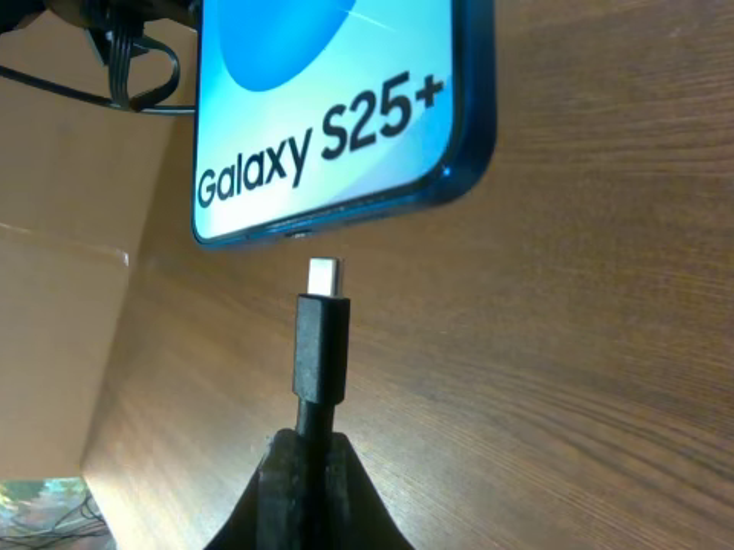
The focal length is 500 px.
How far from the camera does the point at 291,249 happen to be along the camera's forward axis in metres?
0.513

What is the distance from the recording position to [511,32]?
0.379 metres

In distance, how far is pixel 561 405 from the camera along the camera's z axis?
297 mm

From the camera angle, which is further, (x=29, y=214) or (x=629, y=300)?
(x=29, y=214)

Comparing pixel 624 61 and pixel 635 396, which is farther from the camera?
pixel 624 61

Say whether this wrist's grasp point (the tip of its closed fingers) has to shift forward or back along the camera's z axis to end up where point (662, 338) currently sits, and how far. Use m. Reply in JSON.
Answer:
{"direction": "forward", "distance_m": 0.177}

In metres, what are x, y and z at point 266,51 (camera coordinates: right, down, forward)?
(-0.020, -0.043, 0.094)

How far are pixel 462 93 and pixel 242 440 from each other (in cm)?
50.2

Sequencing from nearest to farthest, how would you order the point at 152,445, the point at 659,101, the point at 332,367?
the point at 332,367, the point at 659,101, the point at 152,445

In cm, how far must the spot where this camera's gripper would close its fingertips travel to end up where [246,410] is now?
44.6

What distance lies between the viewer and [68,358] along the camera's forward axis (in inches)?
30.98

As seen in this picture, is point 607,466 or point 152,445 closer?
point 607,466

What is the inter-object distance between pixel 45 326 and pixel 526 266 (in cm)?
76.2

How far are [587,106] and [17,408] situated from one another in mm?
885

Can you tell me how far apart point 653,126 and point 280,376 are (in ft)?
1.185

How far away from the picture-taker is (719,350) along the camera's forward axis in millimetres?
254

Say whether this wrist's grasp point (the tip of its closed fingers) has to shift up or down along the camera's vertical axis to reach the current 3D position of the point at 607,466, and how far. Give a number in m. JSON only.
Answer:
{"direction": "down", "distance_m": 0.067}

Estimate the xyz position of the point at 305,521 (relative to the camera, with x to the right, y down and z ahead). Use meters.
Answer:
(-0.009, 0.037, 0.074)

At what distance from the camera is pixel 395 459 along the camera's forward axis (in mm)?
370

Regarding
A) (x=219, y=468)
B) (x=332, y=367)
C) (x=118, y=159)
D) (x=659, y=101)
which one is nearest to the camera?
(x=332, y=367)

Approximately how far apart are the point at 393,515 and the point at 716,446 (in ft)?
0.674

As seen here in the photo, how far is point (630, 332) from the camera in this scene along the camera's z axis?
0.282 meters

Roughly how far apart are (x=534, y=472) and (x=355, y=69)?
0.286 m

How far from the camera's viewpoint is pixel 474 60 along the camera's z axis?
0.213 feet

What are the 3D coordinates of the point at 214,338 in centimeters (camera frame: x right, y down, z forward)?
(-18.5, 7.7, 58.7)

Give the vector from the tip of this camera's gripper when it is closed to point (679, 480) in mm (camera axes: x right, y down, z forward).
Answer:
(160, 65, 159)

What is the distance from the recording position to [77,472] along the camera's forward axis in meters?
0.821
